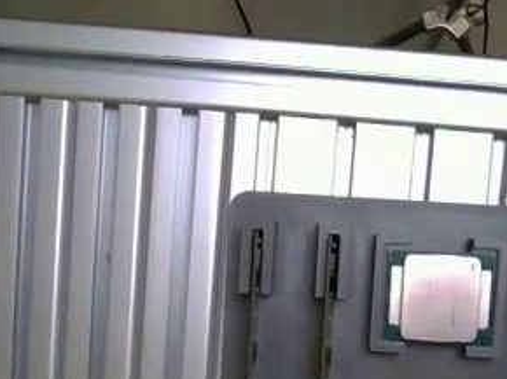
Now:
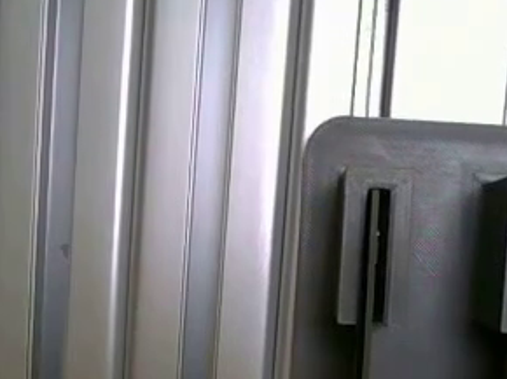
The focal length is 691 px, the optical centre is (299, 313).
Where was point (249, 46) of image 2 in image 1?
[201, 156]
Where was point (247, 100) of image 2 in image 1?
[201, 183]
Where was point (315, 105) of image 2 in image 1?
[235, 187]
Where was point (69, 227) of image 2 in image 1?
[110, 247]
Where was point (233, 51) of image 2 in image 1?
[194, 158]
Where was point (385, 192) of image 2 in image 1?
[260, 232]
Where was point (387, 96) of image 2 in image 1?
[272, 180]
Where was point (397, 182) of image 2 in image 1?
[265, 227]
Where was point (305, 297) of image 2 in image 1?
[230, 282]
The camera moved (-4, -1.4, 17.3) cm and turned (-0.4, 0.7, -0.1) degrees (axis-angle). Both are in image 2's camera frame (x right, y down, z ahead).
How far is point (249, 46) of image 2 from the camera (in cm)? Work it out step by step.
Match in image 1: (201, 156)
Lens distortion: small
With the camera's turn undone = (201, 156) rotated by (0.4, -0.7, 0.1) degrees = (192, 150)
Disparity in y = 150 − 46 = 104 px
Pixels from centre = 150 − 313 = -163 px
Depth = (focal length × move down − pixels from centre × move ahead) / disparity = (691 × (-1.4) − (-163) × 17.3) / 104 = (-967.4 − (-2819.9)) / 104 = 1852.5 / 104 = 17.8 cm
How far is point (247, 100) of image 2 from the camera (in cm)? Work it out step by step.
Match in image 1: (201, 183)
Lens distortion: small
With the camera's turn undone = (201, 183) rotated by (0.4, -0.7, 0.1) degrees = (192, 178)
Disparity in y = 178 − 100 = 78 px
Pixels from centre = 178 − 313 = -135 px
Depth = (focal length × move down − pixels from centre × move ahead) / disparity = (691 × (-1.4) − (-135) × 17.3) / 78 = (-967.4 − (-2335.5)) / 78 = 1368.1 / 78 = 17.5 cm
